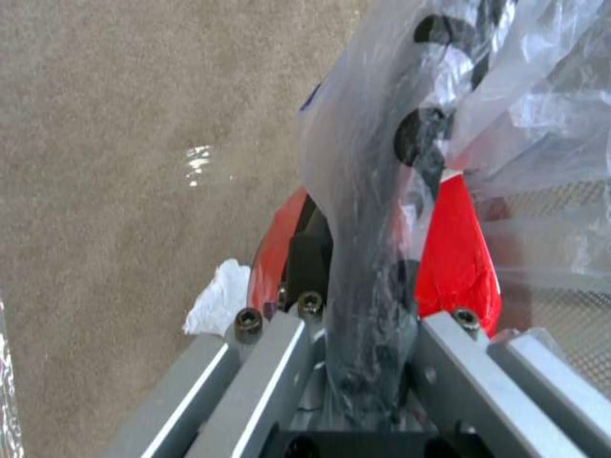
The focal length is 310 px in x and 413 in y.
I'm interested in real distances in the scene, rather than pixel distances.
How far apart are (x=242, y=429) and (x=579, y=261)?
21.6 cm

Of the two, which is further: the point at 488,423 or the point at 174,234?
the point at 174,234

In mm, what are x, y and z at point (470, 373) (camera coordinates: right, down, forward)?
(38, 25, 71)

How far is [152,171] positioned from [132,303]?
132mm

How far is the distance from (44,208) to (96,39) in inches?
7.08

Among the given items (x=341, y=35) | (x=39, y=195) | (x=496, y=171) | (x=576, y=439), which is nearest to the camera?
(x=576, y=439)

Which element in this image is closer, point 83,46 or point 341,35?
point 83,46

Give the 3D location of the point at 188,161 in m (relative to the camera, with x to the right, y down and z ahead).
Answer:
(-0.163, -0.070, 0.437)

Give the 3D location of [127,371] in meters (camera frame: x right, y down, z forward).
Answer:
(-0.216, 0.131, 0.379)

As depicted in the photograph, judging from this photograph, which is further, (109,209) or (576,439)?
(109,209)

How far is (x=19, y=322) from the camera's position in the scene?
0.346 meters

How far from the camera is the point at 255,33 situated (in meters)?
0.504

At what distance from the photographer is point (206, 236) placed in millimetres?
434

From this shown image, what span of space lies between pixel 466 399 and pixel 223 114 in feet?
1.486

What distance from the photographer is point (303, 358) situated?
3.44 inches

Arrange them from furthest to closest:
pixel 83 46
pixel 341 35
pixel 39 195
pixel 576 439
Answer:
pixel 341 35, pixel 83 46, pixel 39 195, pixel 576 439

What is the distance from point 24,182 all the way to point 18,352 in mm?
145

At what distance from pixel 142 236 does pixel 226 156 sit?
5.54 inches

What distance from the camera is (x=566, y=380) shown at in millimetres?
69

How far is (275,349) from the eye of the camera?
0.080m

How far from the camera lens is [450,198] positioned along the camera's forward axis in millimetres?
191

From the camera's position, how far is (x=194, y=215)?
16.98 inches

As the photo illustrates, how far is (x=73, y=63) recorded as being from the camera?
0.399m
